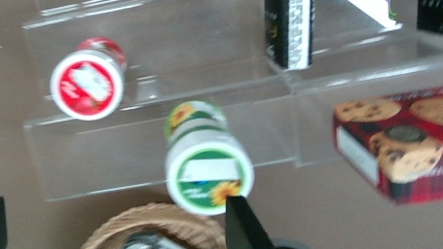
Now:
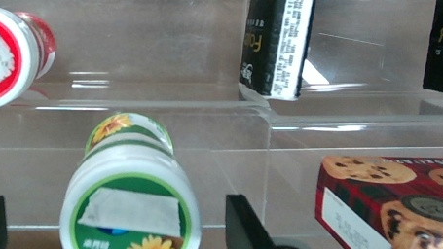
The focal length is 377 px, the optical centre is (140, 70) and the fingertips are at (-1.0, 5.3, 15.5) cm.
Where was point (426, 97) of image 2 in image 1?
[421, 38]
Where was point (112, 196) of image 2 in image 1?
[196, 164]
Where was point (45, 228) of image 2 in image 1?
[145, 184]
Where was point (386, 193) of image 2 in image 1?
[374, 127]
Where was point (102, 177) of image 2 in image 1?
[188, 155]
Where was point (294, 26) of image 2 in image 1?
[299, 16]
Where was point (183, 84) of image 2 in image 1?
[224, 64]
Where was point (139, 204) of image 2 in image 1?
[212, 166]
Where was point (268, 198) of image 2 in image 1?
[300, 138]
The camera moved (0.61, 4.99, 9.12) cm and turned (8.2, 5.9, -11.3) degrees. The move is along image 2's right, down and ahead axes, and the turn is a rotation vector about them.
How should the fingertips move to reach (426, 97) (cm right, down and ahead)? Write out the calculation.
Match in image 1: (421, 38)
Lens distortion: small
Corrected for the turn = (421, 38) rotated by (-8.2, -5.9, 11.3) degrees = (362, 141)
Parallax in x = 362 - 426 = -64 px
Pixels from centre = 362 - 140 = 222 px
Depth = (focal length * move right - pixels from centre * move ahead) / parallax = (377 * 0.61 - 222 * 9.12) / (-64) = (229.97 - 2024.64) / (-64) = -1794.67 / (-64) = 28.0 cm
Right of the camera: about 21.6 cm
Down from the camera: about 2.1 cm
From the fingertips = (right, down, depth) - fingertips = (21.6, 2.1, 28.0) - (-1.0, 5.3, 15.5) = (22.6, -3.2, 12.5) cm
Between the fingers? no
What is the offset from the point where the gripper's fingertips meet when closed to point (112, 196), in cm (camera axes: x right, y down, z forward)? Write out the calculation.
Match in image 1: (196, 164)
Lens distortion: small
Corrected for the turn = (196, 164) rotated by (-8.2, -5.9, 11.3) degrees = (133, 228)
Parallax in y = 228 - 196 = 32 px
Pixels from centre = 228 - 70 = 158 px
Depth = (focal length * move down - pixels from centre * move ahead) / parallax = (377 * 4.99 - 158 * 9.12) / 32 = (1881.23 - 1440.96) / 32 = 440.27 / 32 = 13.8 cm
Right of the camera = (x - centre x) * depth / focal length = (112 - 140) * 13.8 / 377 = -1.0 cm
Down from the camera = (y - centre y) * depth / focal length = (196 - 70) * 13.8 / 377 = 4.6 cm
From the fingertips = (right, down, depth) - fingertips = (-1.0, 4.6, 13.8) - (-1.0, 5.3, 15.5) = (0.0, -0.7, -1.7) cm
Between the fingers? yes
